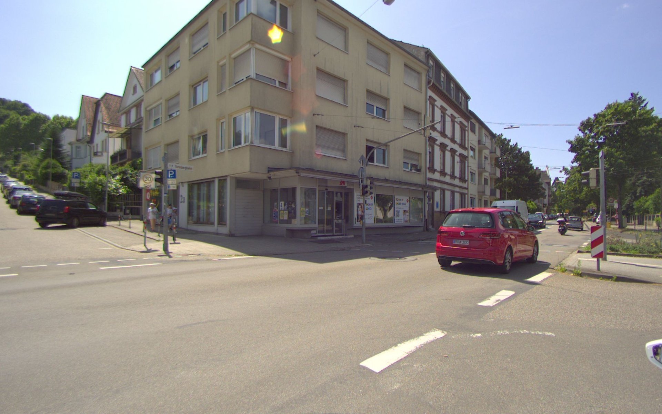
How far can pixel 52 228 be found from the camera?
58.6 ft

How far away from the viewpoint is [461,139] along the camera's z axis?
36.2 metres

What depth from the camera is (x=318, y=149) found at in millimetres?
18397

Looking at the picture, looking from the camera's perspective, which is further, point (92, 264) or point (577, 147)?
point (577, 147)

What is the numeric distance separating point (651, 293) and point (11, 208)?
3782cm

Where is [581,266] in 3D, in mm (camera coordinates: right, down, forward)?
(6185, 1369, 8460)

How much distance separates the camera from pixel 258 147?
16155 mm

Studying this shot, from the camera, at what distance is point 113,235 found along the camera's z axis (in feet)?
53.4

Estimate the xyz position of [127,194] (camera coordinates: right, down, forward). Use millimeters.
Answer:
(-17865, -1268, 29379)

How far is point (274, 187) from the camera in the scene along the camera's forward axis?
21523 millimetres

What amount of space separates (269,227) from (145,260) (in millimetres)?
8513

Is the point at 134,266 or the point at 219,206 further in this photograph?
the point at 219,206

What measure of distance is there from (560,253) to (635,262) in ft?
6.80

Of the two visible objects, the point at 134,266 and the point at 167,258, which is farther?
the point at 167,258

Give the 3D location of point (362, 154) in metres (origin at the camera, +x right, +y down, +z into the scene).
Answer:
(1.77, -3.21, 20.77)

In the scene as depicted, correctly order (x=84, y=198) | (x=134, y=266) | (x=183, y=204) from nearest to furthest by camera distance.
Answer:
(x=134, y=266) < (x=183, y=204) < (x=84, y=198)

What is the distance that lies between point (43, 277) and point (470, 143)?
39986 mm

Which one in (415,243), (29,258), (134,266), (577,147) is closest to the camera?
(134,266)

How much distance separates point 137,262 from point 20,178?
304 ft

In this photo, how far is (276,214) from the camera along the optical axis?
57.7 ft

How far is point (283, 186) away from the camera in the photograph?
20.0 meters

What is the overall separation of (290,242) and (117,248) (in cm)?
663

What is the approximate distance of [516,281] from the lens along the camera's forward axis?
23.4 feet
